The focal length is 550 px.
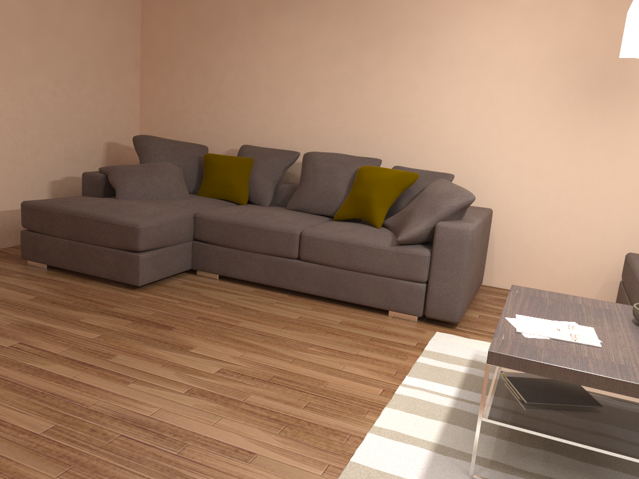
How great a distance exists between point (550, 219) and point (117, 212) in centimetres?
367

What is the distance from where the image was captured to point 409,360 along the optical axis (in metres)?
3.38

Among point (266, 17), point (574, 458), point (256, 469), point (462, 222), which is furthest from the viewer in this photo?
point (266, 17)

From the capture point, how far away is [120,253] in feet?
13.8

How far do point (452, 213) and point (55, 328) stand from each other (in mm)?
2718

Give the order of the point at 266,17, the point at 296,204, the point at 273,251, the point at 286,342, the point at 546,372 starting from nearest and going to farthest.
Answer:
the point at 546,372
the point at 286,342
the point at 273,251
the point at 296,204
the point at 266,17

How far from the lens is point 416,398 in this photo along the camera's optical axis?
2880 millimetres

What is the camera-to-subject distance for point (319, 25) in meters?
5.48

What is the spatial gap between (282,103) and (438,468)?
4.29 metres

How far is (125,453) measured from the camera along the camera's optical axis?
224cm

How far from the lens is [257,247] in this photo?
175 inches

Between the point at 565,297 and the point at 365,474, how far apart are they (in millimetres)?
1492

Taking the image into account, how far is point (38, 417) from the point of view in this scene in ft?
8.01

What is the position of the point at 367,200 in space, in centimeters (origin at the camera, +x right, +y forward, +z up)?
(39, 451, 32)

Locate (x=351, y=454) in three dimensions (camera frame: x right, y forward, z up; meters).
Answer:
(0.14, 2.36, -0.92)

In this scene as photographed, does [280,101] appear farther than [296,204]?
Yes

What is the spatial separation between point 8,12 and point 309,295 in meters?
3.62

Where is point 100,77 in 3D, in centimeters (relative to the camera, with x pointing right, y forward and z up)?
(-233, 589, 172)

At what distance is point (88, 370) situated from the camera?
2910 mm

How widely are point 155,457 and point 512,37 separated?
172 inches

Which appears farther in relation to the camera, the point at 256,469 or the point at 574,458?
the point at 574,458

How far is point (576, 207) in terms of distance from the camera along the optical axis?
4.81m

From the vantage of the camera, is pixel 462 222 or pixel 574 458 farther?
pixel 462 222
